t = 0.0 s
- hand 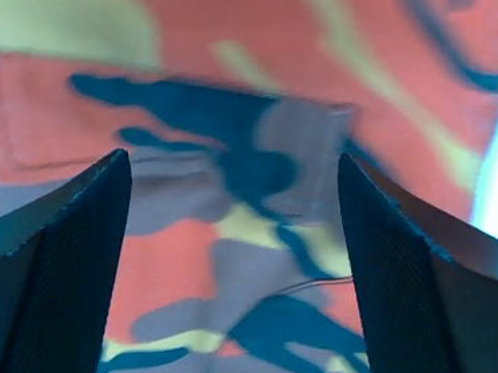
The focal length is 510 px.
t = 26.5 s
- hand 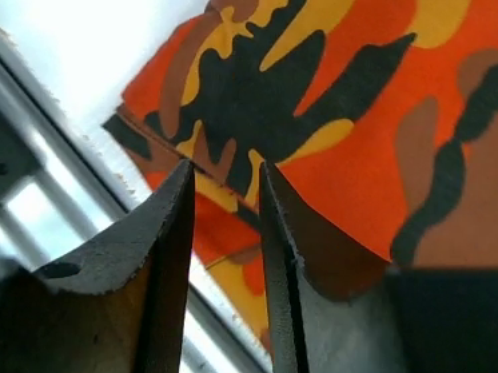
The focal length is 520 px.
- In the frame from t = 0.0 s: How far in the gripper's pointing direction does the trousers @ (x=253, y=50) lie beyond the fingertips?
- 3.8 centimetres
